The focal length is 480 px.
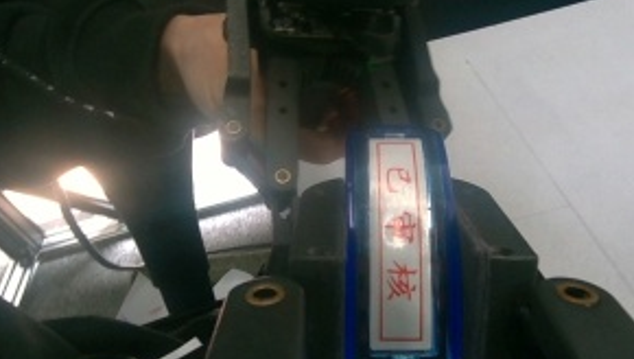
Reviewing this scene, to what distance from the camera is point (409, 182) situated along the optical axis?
93mm

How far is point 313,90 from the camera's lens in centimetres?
18.1

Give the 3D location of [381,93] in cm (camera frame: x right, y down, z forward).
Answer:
(2.4, -3.1, 17.2)

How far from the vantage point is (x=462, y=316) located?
0.083 meters

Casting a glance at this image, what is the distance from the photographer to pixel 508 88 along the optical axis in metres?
0.408

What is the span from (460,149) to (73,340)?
315 millimetres

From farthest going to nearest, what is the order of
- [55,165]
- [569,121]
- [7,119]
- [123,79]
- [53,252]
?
[53,252]
[569,121]
[55,165]
[7,119]
[123,79]

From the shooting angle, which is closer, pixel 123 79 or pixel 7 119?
pixel 123 79

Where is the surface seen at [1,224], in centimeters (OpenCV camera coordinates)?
(-89.0, 12.8, 139.7)

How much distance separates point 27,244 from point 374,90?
1.559 m

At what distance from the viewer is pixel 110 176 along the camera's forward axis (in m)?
0.423

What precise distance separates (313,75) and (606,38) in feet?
1.238

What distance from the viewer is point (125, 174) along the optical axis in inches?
16.60

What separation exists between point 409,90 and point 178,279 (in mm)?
426

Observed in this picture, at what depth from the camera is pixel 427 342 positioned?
83 mm

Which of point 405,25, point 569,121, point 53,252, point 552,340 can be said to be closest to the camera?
point 552,340

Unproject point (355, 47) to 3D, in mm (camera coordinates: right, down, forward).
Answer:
(14, -48, 172)

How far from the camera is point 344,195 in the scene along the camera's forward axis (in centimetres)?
9.7

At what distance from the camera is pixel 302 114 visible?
0.618ft

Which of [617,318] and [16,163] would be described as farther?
[16,163]

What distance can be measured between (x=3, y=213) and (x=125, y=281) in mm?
456

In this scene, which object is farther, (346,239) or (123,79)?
(123,79)

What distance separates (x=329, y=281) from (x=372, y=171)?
2.8 cm
